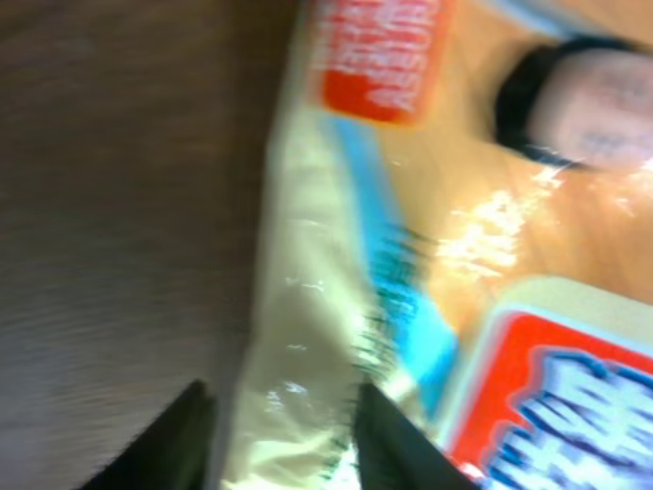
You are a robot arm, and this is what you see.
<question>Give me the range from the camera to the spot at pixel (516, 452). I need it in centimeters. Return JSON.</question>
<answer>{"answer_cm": 11.4}</answer>
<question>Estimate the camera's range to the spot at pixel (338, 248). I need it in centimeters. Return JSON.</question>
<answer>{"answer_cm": 10.1}</answer>
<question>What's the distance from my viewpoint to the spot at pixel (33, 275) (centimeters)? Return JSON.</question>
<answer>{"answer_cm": 10.7}</answer>
